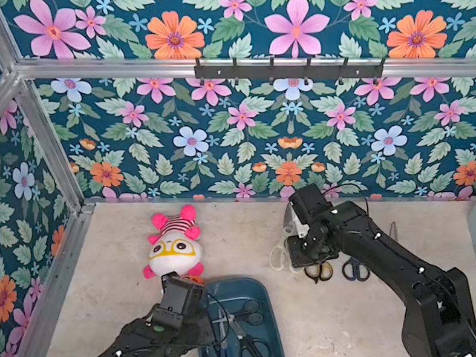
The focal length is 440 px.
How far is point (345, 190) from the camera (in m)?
1.251
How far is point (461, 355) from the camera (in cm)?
64.5
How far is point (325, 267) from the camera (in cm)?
108.3
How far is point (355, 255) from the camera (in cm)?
73.4
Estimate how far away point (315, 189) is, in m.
0.840
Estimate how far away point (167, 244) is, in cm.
103.4
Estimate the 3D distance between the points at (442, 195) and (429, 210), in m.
0.072
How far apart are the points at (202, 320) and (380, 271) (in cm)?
33.7
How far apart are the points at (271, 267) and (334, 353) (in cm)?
22.9
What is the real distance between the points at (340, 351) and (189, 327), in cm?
35.9
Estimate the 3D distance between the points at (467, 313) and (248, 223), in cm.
65.6
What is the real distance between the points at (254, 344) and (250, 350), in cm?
1.8
